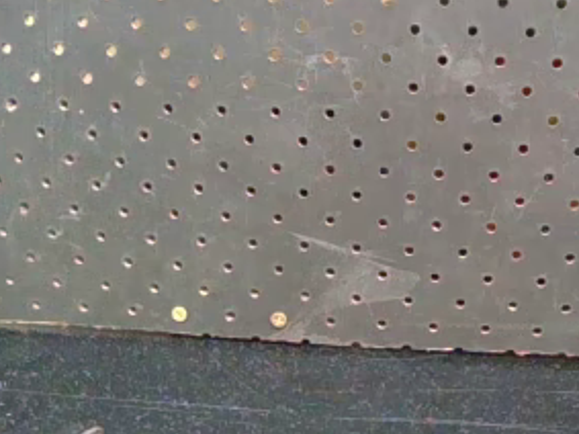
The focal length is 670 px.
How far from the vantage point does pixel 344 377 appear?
325mm

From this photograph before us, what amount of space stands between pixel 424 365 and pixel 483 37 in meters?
0.161

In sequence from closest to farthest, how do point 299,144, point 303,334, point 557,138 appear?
point 557,138 < point 299,144 < point 303,334

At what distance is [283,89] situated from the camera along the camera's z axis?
0.316 metres

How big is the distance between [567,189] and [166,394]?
21.3cm

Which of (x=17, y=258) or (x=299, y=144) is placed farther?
(x=17, y=258)

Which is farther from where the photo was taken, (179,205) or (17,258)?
(17,258)

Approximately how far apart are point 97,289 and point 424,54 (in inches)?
8.18

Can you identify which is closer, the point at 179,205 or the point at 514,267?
the point at 514,267

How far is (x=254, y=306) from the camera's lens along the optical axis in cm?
35.1

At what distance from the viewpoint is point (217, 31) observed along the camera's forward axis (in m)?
0.316

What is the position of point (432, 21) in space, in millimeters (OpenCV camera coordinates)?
(65, -88, 291)

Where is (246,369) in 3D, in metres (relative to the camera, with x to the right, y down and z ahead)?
(-0.019, 0.076, 0.338)

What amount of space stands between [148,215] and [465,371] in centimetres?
17.6

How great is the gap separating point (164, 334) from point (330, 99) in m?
0.154

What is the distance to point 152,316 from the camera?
367mm

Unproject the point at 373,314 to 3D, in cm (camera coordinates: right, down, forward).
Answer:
(4.4, 5.0, 33.7)

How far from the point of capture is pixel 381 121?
30.9cm

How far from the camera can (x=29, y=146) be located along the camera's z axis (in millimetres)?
355

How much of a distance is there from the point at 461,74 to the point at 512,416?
0.158m

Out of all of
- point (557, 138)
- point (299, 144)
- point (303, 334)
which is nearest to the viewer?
point (557, 138)

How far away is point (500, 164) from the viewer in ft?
0.987

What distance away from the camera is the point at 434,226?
31.7cm
